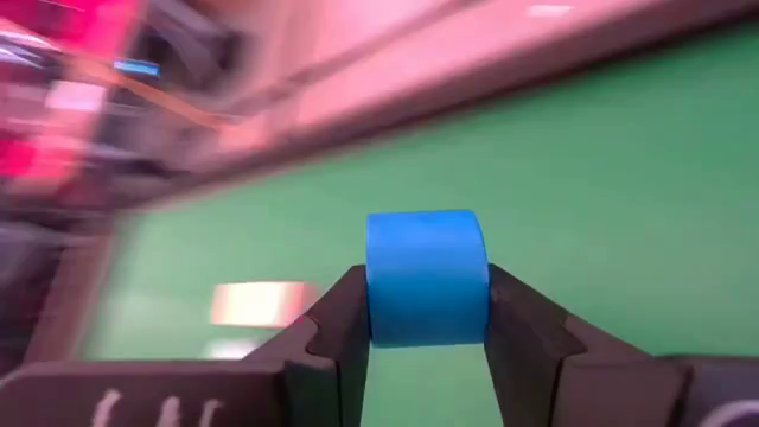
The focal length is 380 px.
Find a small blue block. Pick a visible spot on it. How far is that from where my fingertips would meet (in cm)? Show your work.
Where the fingertips would meet: at (418, 281), depth ~ 10.9 cm
Small blue block: at (428, 278), depth ~ 9.3 cm
Forward = object depth - fingertip depth = 9.3 - 10.9 = -1.6 cm
Right of the fingertips ~ 0.1 cm
Down from the fingertips ~ -0.4 cm
Straight-line distance = sqrt(forward**2 + right**2 + down**2) = sqrt((-1.6)**2 + 0.1**2 + (-0.4)**2) = 1.7 cm
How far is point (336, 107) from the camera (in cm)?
189.8
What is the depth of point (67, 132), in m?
2.06
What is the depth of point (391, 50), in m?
1.74
